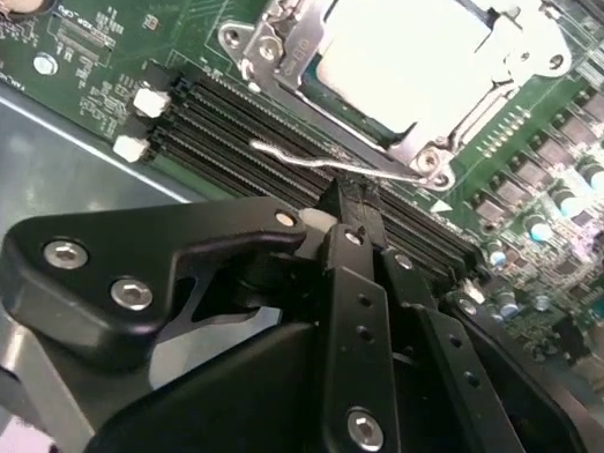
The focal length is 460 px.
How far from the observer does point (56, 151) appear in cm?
17.7

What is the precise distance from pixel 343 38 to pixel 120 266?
10.6cm

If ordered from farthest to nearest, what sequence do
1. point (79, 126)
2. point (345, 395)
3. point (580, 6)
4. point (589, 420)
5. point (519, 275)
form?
1. point (519, 275)
2. point (79, 126)
3. point (580, 6)
4. point (589, 420)
5. point (345, 395)

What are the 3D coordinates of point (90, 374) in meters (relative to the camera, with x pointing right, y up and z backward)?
(-0.031, -0.022, -0.068)

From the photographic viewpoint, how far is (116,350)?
0.220 ft

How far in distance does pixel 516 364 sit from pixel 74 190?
0.556 feet

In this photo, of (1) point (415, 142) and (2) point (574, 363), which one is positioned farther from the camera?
(2) point (574, 363)

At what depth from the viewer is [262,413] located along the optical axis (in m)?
0.07

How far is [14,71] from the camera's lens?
0.17 m

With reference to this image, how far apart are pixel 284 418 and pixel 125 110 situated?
0.14m

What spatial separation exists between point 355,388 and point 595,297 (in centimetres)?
18.8

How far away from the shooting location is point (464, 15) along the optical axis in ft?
0.46

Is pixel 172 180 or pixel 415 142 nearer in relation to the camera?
pixel 415 142

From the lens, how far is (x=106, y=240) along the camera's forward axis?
78 millimetres

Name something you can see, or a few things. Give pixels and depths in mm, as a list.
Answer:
- cpu cover (298, 43): 149 mm
- thin locking lever (332, 162): 177 mm

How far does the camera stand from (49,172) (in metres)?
0.18

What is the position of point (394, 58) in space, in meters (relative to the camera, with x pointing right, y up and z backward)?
(0.030, 0.054, -0.147)

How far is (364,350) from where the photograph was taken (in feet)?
0.25
